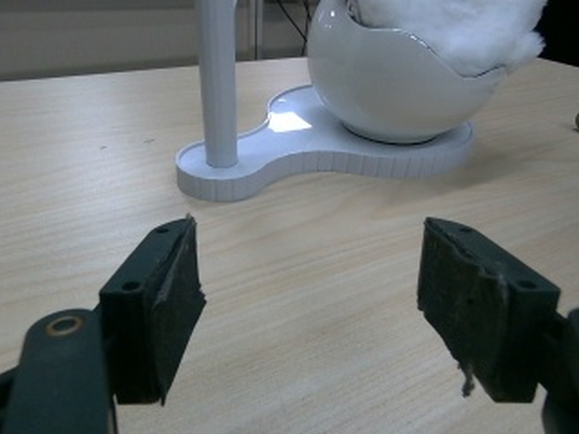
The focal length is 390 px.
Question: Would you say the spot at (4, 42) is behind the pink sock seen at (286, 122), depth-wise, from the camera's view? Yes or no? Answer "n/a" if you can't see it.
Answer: n/a

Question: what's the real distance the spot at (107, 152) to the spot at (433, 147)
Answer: 23 centimetres.

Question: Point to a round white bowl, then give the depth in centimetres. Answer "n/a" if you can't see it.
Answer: (388, 76), 23 centimetres

